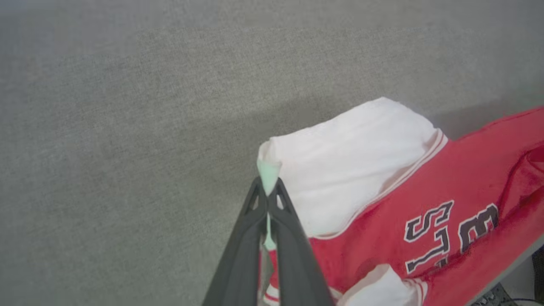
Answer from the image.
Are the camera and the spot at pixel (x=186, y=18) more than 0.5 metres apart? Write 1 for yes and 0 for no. 0
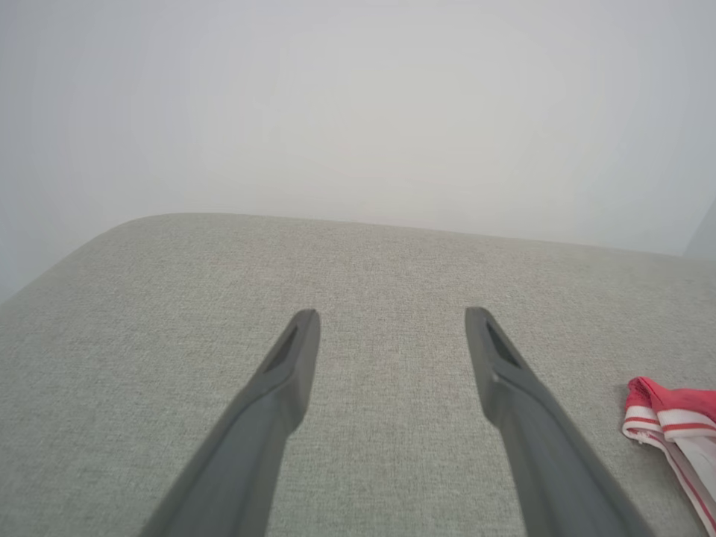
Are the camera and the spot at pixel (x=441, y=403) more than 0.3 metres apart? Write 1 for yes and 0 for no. 0
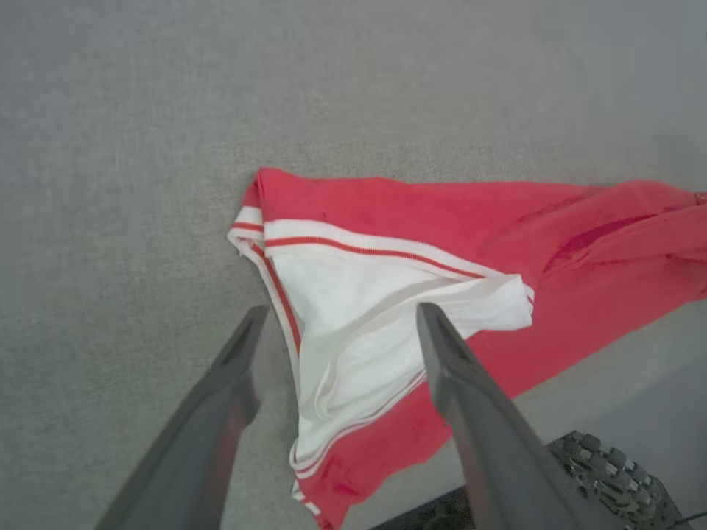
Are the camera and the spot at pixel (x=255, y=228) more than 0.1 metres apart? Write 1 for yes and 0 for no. 1
